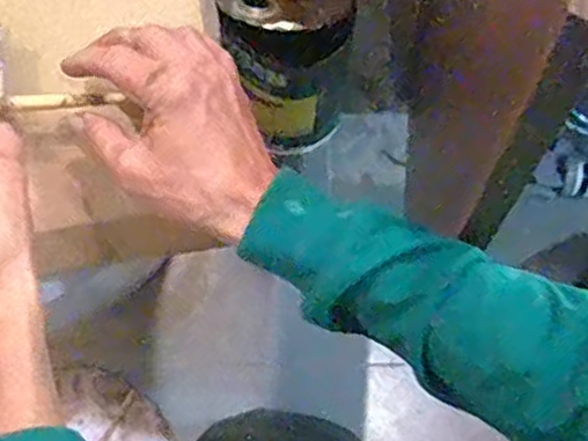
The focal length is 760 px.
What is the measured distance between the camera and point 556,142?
0.986 m

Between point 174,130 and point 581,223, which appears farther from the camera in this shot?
point 581,223

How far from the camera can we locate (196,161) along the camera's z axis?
0.388m

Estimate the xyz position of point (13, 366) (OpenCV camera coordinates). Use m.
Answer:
(-0.143, 0.074, 0.375)

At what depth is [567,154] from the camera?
97.8 cm

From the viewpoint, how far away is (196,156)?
38.8cm

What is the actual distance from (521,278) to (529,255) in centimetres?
67.0

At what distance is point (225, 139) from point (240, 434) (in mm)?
457

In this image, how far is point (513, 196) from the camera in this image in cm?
102.2

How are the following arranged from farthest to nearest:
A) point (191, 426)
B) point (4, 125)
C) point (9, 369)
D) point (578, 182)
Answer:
point (578, 182) > point (191, 426) > point (4, 125) > point (9, 369)

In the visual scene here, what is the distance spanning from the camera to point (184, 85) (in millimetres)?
386

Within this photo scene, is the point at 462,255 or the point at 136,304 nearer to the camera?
the point at 462,255

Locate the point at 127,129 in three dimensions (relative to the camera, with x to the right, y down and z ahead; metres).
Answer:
(-0.093, -0.051, 0.421)

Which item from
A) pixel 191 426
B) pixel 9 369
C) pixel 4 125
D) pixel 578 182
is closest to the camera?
pixel 9 369

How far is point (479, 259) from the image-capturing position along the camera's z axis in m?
0.408

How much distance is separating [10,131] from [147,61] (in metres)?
0.101

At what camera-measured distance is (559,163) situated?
989 mm

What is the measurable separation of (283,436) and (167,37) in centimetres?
46.1

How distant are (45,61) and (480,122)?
668mm

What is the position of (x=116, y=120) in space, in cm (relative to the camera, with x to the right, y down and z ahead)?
(-10.1, -5.6, 42.6)

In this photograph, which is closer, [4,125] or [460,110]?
[4,125]

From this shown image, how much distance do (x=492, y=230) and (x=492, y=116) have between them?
0.505 ft

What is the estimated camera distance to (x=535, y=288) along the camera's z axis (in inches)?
15.79
